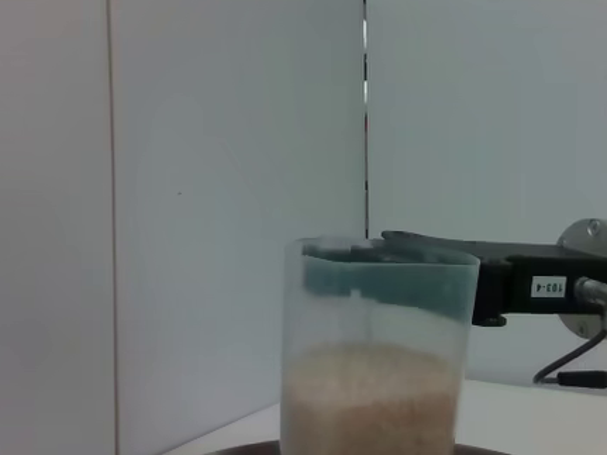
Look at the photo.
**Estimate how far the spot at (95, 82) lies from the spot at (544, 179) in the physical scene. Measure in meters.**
approx. 0.466 metres

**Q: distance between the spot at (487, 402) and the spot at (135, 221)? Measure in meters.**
approx. 0.389 metres

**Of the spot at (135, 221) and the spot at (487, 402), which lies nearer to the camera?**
the spot at (135, 221)

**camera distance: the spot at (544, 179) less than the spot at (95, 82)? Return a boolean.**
false

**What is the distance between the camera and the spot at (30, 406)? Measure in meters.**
approx. 0.576 metres

